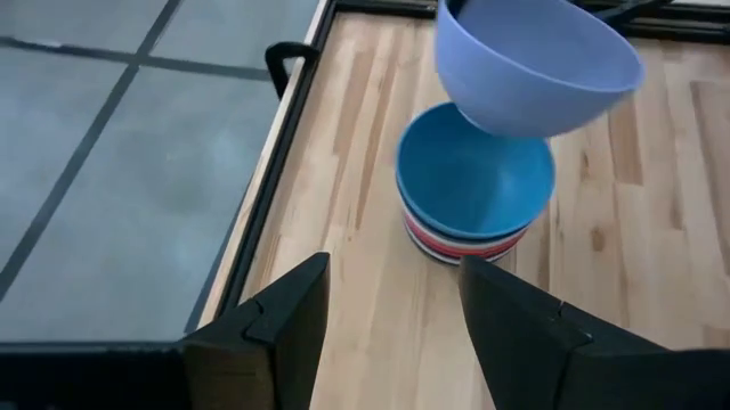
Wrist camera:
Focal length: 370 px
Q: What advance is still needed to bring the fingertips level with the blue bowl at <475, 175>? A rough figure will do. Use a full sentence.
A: In the pointing direction, the distance still to close between the jaws and the blue bowl at <475, 175> is 31cm.
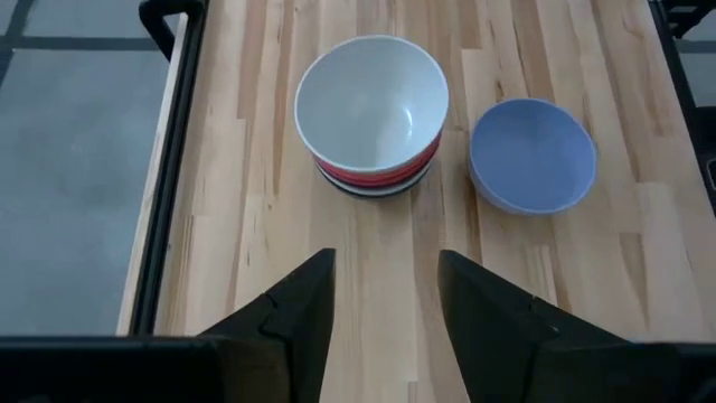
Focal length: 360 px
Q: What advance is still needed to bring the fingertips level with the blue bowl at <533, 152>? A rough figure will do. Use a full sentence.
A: In the pointing direction, the distance still to close between the jaws and the blue bowl at <533, 152> is 38cm.
